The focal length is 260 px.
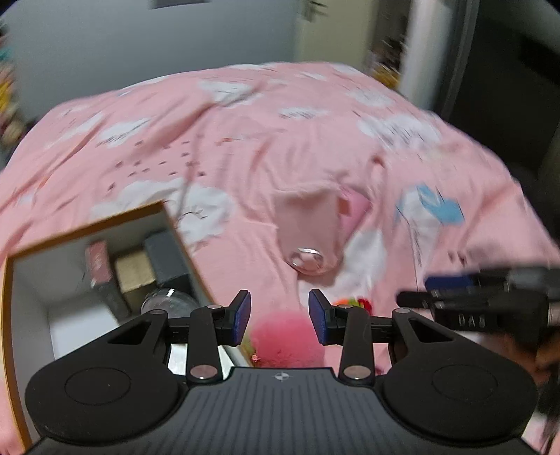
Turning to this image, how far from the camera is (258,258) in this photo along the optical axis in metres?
0.367

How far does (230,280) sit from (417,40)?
129.85 inches

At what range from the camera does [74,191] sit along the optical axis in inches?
14.94

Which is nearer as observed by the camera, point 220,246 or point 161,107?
point 220,246

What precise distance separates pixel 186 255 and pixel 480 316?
0.252m

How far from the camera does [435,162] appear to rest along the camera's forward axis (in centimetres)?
34.7

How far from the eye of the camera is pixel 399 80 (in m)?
2.821

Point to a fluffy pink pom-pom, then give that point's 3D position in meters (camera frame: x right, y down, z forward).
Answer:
(284, 336), at (0.003, 0.099, 0.238)

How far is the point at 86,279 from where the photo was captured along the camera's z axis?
0.263 metres

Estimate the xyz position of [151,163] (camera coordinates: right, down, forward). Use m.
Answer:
(-0.265, -0.143, 0.472)

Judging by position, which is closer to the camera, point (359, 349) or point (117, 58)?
point (359, 349)

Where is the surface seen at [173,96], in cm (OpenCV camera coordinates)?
(-31.2, -39.9, 63.6)

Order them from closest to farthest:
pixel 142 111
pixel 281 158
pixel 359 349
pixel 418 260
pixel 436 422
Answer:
pixel 436 422, pixel 359 349, pixel 418 260, pixel 281 158, pixel 142 111

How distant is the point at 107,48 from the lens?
1.190 m

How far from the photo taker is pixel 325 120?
514mm

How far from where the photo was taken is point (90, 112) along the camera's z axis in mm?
728

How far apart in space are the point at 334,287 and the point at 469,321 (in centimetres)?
22.7

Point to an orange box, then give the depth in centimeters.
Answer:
[88, 228], 23.0 centimeters

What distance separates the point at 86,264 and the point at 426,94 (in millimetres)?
2401
